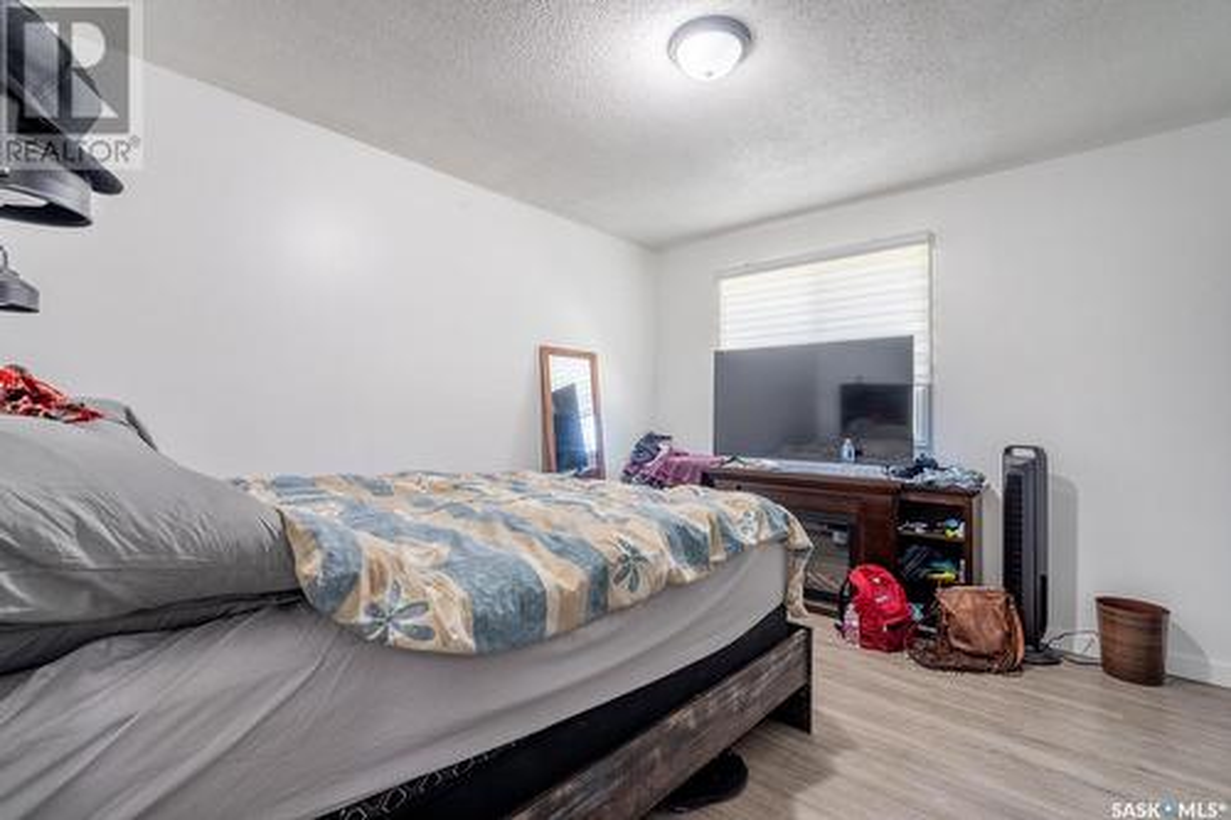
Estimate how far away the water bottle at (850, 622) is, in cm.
293.4
